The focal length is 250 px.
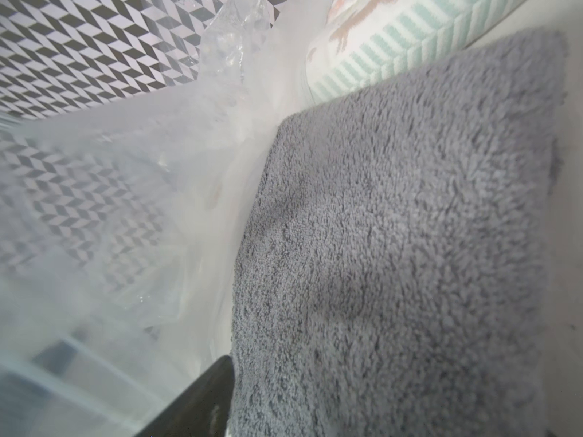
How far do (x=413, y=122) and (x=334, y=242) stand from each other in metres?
0.057

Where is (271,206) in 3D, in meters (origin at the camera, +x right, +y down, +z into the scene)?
(-0.012, -0.007, 0.160)

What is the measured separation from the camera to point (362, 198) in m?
0.104

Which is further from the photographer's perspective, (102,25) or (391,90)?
(102,25)

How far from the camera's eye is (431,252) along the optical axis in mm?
75

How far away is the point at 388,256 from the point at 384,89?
0.261ft

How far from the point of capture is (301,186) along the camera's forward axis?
0.145 meters

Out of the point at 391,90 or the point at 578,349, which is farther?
the point at 391,90

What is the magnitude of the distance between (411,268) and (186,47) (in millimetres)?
496

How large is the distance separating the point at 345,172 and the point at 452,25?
0.077 meters

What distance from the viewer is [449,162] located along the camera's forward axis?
0.078 m

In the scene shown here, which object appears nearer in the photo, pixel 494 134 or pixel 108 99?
pixel 494 134

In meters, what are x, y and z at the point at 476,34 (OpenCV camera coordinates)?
(0.080, -0.075, 0.100)

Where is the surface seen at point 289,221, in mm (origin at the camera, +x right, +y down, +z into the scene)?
(-1, 2, 142)

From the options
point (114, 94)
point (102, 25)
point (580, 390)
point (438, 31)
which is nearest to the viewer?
point (580, 390)

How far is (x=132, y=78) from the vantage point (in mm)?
512

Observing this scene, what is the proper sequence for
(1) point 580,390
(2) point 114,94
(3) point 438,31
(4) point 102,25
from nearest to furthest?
(1) point 580,390 < (3) point 438,31 < (4) point 102,25 < (2) point 114,94

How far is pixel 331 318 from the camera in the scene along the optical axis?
10.3cm

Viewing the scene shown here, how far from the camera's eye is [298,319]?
0.393 ft

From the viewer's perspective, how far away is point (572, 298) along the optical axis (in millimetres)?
68

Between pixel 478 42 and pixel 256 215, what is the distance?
143mm

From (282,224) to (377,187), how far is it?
0.064 m

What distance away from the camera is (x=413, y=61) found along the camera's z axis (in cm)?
12.2
